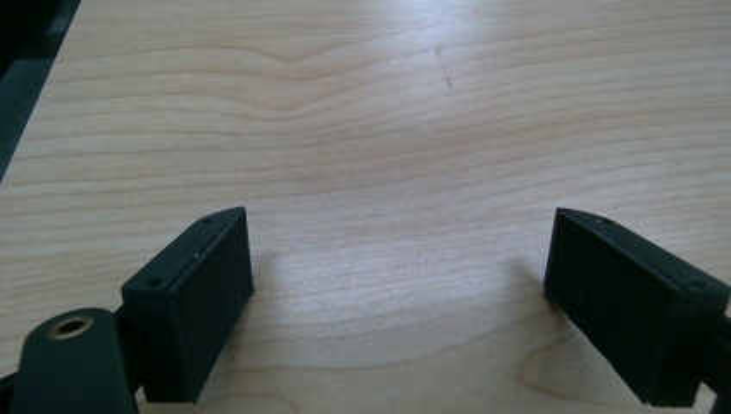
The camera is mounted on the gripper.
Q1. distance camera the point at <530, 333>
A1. Roughly 97mm

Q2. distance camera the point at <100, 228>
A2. Roughly 111mm

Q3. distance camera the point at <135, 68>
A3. Roughly 142mm

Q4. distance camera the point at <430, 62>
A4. Roughly 143mm

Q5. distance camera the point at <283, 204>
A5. Roughly 115mm

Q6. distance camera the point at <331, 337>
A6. Roughly 97mm

